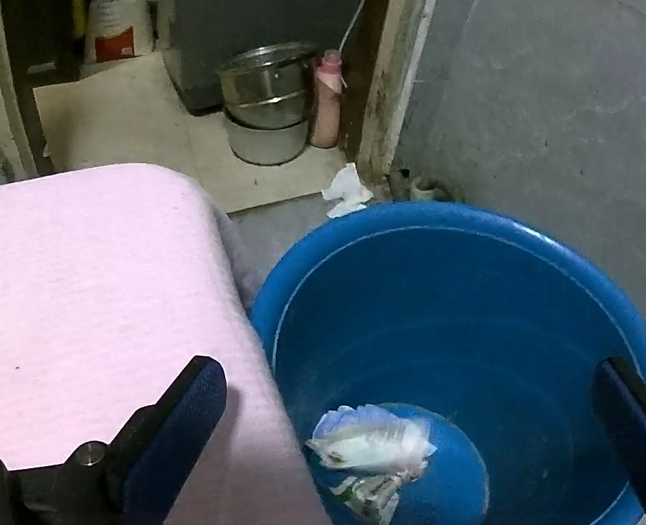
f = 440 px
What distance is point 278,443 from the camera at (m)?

0.130 meters, roughly.

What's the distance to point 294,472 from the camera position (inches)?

I'd estimate 4.9 inches.

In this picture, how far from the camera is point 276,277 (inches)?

Somewhere near 10.1 inches.

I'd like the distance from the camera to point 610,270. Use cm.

Approximately 55.4 centimeters.

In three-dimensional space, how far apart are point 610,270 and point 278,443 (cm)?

About 61.7 centimeters, straight-line.

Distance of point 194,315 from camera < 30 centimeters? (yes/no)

Yes.

